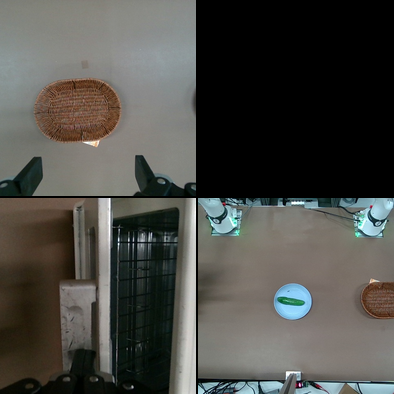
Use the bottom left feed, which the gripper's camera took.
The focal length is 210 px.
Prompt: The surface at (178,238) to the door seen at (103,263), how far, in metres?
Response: 0.067 m

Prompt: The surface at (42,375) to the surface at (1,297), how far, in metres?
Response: 0.139 m

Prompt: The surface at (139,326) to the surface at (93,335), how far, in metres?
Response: 0.244 m

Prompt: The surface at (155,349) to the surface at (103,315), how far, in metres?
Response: 0.319 m

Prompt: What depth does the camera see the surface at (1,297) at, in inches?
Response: 10.9 in

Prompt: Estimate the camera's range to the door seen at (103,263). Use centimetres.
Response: 12.7 cm

